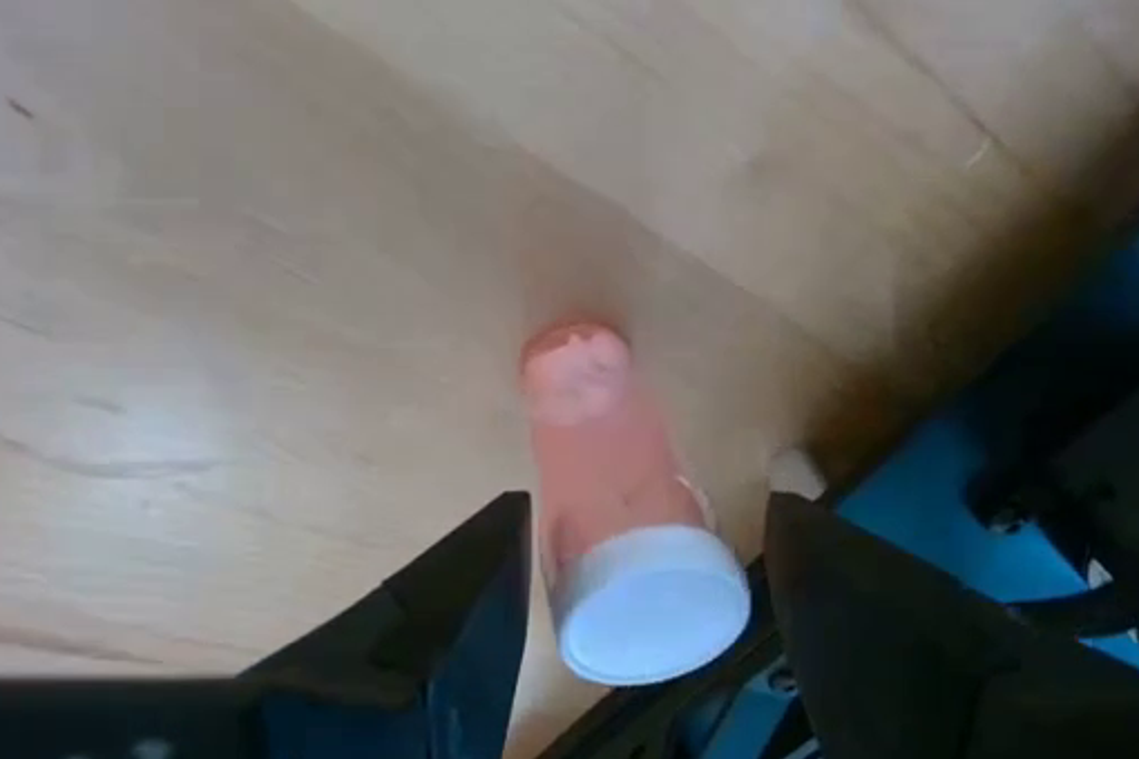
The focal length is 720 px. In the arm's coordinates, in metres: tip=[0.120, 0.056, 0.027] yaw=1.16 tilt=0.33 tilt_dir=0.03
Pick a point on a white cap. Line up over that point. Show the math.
White cap: at (651, 612)
Going straight down, the gripper lands at: (659, 520)
Offset right in the picture ≈ -0.006 m
Offset up in the picture ≈ 0.004 m
Picture right, in the arm's axes = (cos(yaw), sin(yaw)) = (cos(1.16), sin(1.16)) = (0.399, 0.917)
Picture up, in the arm's axes = (-sin(yaw), cos(yaw)) = (-0.917, 0.399)
Move = offset right × picture right + offset up × picture up = -0.006 × (0.399, 0.917) + 0.004 × (-0.917, 0.399) = (-0.006, -0.004) m
New position = tip + move = (0.120, 0.056) + (-0.006, -0.004) = (0.114, 0.052) m
Distance to move = √((-0.006)² + (-0.004)²) = 0.007 m
Lined up to begin with (within 0.02 m)? 0.007 < 0.02, so yes
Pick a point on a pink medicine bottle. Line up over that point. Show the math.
Pink medicine bottle: at (597, 483)
Going straight down, the gripper lands at: (659, 520)
Offset right in the picture ≈ -0.009 m
Offset up in the picture ≈ 0.006 m
Picture right, in the arm's axes = (cos(yaw), sin(yaw)) = (cos(1.16), sin(1.16)) = (0.399, 0.917)
Picture up, in the arm's axes = (-sin(yaw), cos(yaw)) = (-0.917, 0.399)
Move = offset right × picture right + offset up × picture up = -0.009 × (0.399, 0.917) + 0.006 × (-0.917, 0.399) = (-0.009, -0.006) m
New position = tip + move = (0.120, 0.056) + (-0.009, -0.006) = (0.111, 0.050) m
Distance to move = √((-0.009)² + (-0.006)²) = 0.011 m
Lined up to begin with (within 0.02 m)? 0.011 < 0.02, so yes
